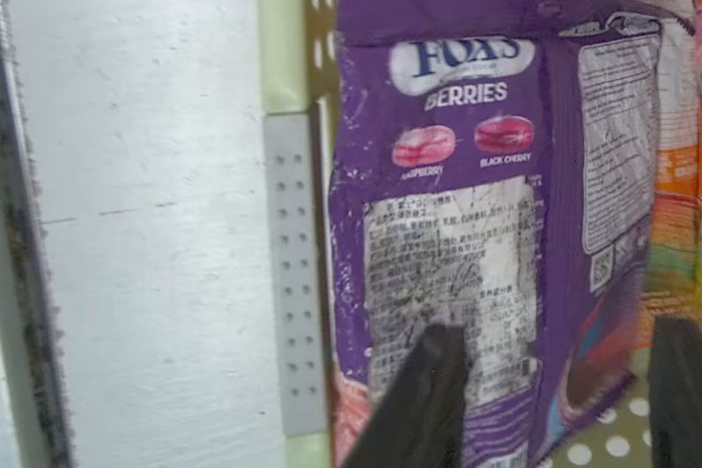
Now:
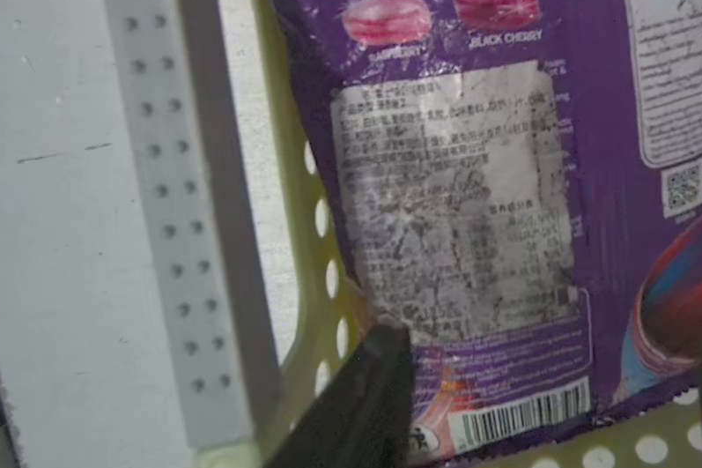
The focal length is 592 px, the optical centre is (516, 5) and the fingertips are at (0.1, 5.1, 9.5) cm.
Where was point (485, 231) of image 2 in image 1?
[475, 313]
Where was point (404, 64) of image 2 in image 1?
[427, 181]
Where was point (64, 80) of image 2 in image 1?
[144, 152]
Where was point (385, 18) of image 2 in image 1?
[422, 144]
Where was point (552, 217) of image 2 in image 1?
[524, 298]
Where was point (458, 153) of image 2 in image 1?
[463, 250]
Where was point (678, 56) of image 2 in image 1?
[606, 170]
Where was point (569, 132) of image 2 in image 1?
[541, 229]
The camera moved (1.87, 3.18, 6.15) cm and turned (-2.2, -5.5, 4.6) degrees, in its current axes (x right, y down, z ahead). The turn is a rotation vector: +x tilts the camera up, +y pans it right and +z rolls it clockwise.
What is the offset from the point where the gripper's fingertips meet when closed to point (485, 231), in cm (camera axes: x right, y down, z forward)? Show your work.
Match in image 1: (475, 313)
Lens distortion: small
With the camera's turn undone = (475, 313) rotated by (2.2, 5.5, -4.6) degrees = (556, 285)
Parallax in x = 556 − 485 = 71 px
Pixels from centre = 556 − 516 = 40 px
Depth = (focal length × move right − pixels from centre × move ahead) ÷ parallax = (592 × 1.87 − 40 × 6.15) ÷ 71 = (1107.04 − 246) ÷ 71 = 861.04 ÷ 71 = 12.1 cm
Right of the camera ≈ -0.7 cm
Down from the camera ≈ 4.4 cm
From the fingertips = (right, down, depth) − fingertips = (-0.7, 4.4, 12.1) − (0.1, 5.1, 9.5) = (-0.8, -0.7, 2.6) cm
If I closed now, would that point be between the fingertips? no
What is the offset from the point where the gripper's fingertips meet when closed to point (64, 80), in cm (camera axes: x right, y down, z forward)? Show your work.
Match in image 1: (144, 152)
Lens distortion: small
With the camera's turn undone = (144, 152) rotated by (2.2, 5.5, -4.6) degrees = (233, 146)
Parallax in x = 233 − 64 = 169 px
Pixels from centre = 233 − 516 = -283 px
Depth = (focal length × move right − pixels from centre × move ahead) ÷ parallax = (592 × 1.87 − (-283) × 6.15) ÷ 169 = (1107.04 − (-1740.45)) ÷ 169 = 2847.49 ÷ 169 = 16.8 cm
Right of the camera ≈ -12.9 cm
Down from the camera ≈ 2.0 cm
From the fingertips = (right, down, depth) − fingertips = (-12.9, 2.0, 16.8) − (0.1, 5.1, 9.5) = (-13.0, -3.1, 7.3) cm
If I closed now, would that point be between the fingertips? no
